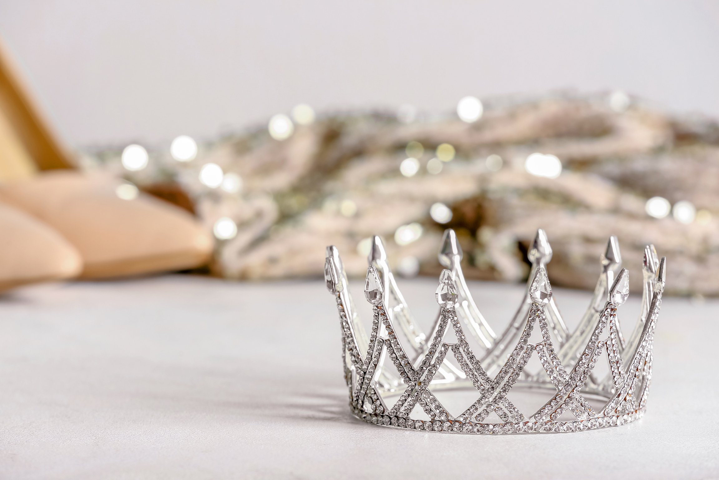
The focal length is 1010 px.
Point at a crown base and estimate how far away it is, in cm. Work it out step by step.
Position in the image: (500, 426)
Endpoints: (356, 417), (643, 415)
Size in pixels = √((643 − 356)² + (417 − 415)²) = 287 px
True size ≈ 12.7 cm
Depth = focal length × true size / size in pixels = 1010 × 12.7 / 287 = 44.7 cm
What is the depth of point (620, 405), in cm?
45.9
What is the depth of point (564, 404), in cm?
44.6
